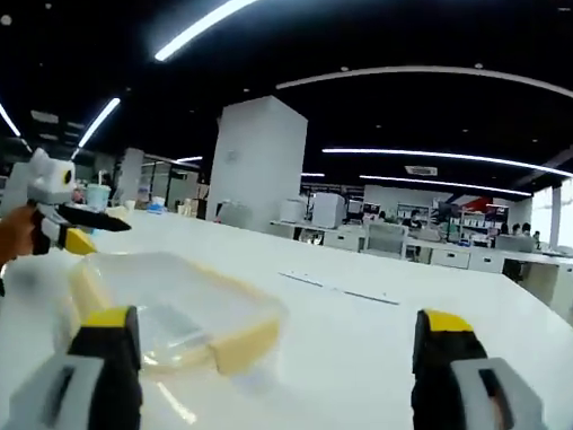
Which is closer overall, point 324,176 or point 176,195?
point 176,195

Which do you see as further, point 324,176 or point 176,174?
point 324,176

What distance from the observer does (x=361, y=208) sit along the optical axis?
613.4 centimetres

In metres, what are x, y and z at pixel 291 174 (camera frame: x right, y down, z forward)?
(0.085, -0.657, 3.818)

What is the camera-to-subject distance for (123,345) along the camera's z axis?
0.062 metres

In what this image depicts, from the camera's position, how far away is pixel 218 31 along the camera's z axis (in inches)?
78.66

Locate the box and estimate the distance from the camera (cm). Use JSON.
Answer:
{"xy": [172, 308], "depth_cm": 28.3}

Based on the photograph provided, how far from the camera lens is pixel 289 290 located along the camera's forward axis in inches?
17.83

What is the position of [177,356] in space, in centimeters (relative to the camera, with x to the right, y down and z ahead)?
(-5.5, 7.3, 9.7)

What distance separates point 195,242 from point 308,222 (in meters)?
2.185

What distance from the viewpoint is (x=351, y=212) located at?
6.224 meters

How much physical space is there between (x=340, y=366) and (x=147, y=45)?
355.8 centimetres

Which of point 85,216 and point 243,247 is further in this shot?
point 243,247

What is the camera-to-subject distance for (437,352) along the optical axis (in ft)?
0.212

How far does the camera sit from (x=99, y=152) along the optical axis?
15.210 feet

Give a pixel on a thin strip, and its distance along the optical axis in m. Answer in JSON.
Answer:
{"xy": [341, 288], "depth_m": 0.496}

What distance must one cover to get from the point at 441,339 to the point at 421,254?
2.753 meters

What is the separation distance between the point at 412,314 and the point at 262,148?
10.456 feet

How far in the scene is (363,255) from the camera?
1011 mm
